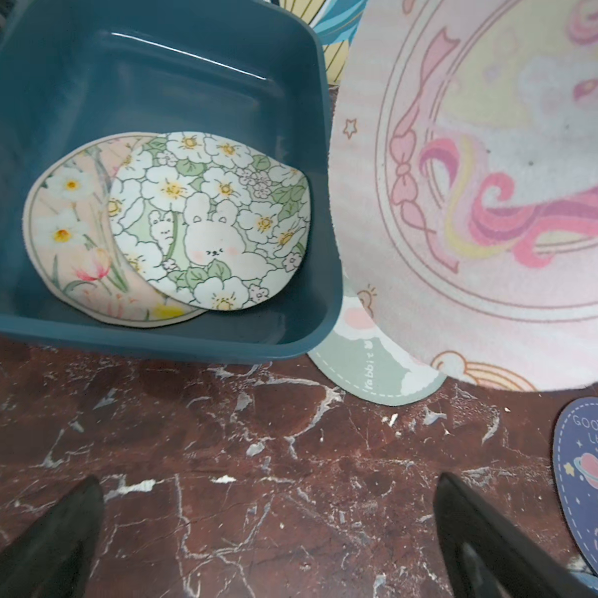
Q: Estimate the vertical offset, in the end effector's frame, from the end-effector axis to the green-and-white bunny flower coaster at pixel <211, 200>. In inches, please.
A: up: 1 inch
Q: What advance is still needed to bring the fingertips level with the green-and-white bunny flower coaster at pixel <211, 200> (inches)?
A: 9 inches
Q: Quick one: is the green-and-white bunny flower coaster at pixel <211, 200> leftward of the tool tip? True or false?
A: true
